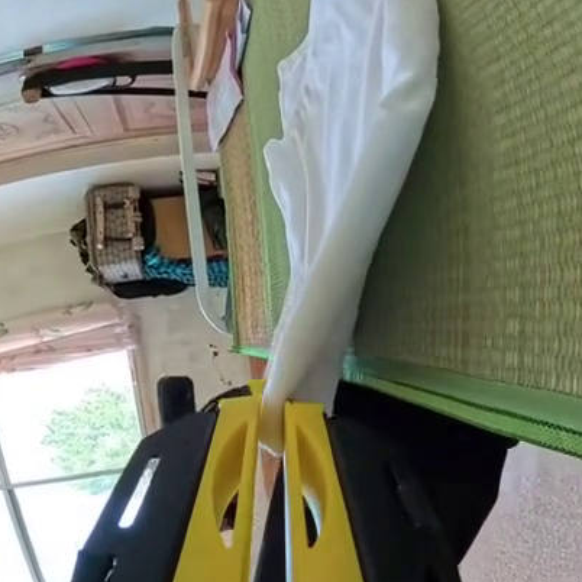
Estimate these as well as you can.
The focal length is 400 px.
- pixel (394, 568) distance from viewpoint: 6 cm.
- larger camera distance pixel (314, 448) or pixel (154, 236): Pixel (154, 236).
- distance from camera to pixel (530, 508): 81 cm.
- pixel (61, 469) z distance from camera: 285 cm.
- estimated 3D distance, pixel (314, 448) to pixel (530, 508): 105 cm.
